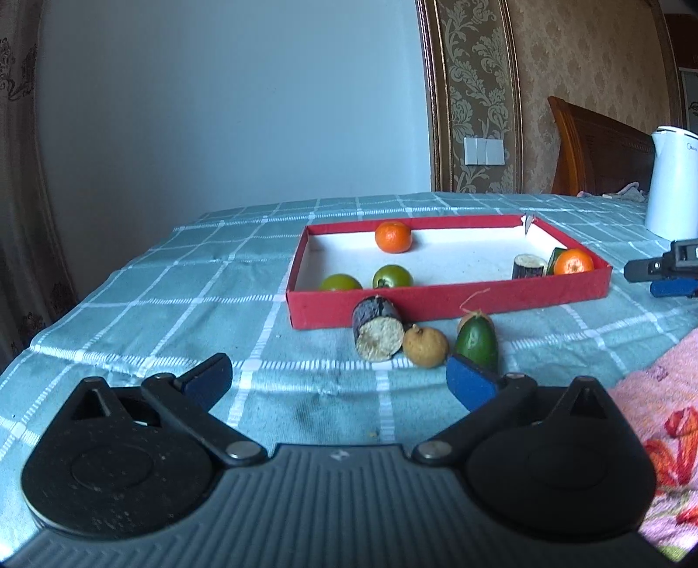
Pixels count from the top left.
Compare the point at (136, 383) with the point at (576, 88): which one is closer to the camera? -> point at (136, 383)
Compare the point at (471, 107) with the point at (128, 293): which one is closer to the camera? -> point at (128, 293)
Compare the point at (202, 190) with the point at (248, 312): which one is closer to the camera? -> point at (248, 312)
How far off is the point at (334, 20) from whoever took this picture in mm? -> 739
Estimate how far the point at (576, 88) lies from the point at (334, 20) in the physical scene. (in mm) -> 1141
